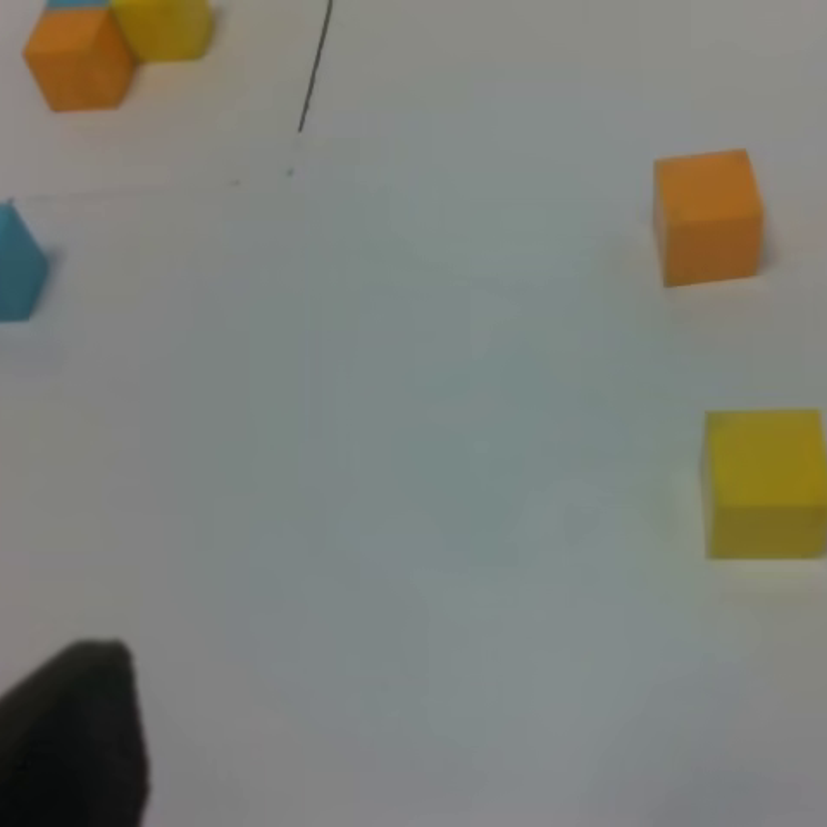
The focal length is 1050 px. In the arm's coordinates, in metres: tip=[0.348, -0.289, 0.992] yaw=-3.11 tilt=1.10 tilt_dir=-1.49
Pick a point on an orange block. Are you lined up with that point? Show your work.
Orange block: at (708, 219)
Spot straight below the gripper: below the picture
Offset right in the picture ≈ 0.086 m
Offset up in the picture ≈ 0.273 m
Picture right, in the arm's axes = (cos(yaw), sin(yaw)) = (cos(-3.11), sin(-3.11)) = (-1.000, -0.032)
Picture up, in the arm's axes = (-sin(yaw), cos(yaw)) = (0.032, -1.000)
Move = offset right · picture right + offset up · picture up = 0.086 · (-1.000, -0.032) + 0.273 · (0.032, -1.000) = (-0.077, -0.276) m
Goal = tip + move = (0.348, -0.289) + (-0.077, -0.276) = (0.271, -0.565) m
Distance to move = √((-0.077)² + (-0.276)²) = 0.287 m
Lined up (within 0.02 m)? 0.287 ≥ 0.02, so no
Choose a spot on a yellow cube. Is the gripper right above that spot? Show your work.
Yellow cube: at (767, 464)
Spot straight below the gripper: below the picture
Offset right in the picture ≈ 0.087 m
Offset up in the picture ≈ 0.154 m
Picture right, in the arm's axes = (cos(yaw), sin(yaw)) = (cos(-3.11), sin(-3.11)) = (-1.000, -0.032)
Picture up, in the arm's axes = (-sin(yaw), cos(yaw)) = (0.032, -1.000)
Move = offset right · picture right + offset up · picture up = 0.087 · (-1.000, -0.032) + 0.154 · (0.032, -1.000) = (-0.082, -0.157) m
Goal = tip + move = (0.348, -0.289) + (-0.082, -0.157) = (0.266, -0.446) m
Distance to move = √((-0.082)² + (-0.157)²) = 0.177 m
Lined up (within 0.02 m)? 0.177 ≥ 0.02, so no
